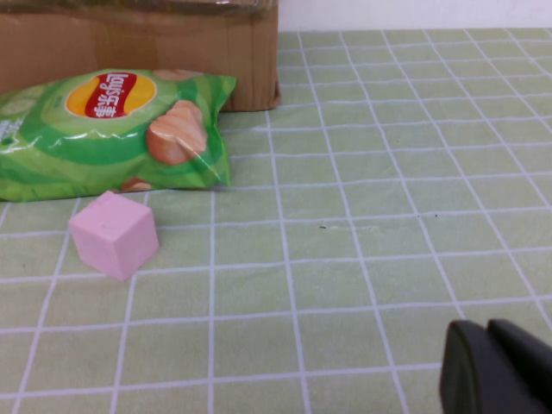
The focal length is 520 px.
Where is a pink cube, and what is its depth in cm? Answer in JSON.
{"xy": [115, 235], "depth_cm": 31.2}
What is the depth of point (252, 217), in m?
0.377
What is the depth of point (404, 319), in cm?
31.5
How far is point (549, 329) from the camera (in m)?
0.313
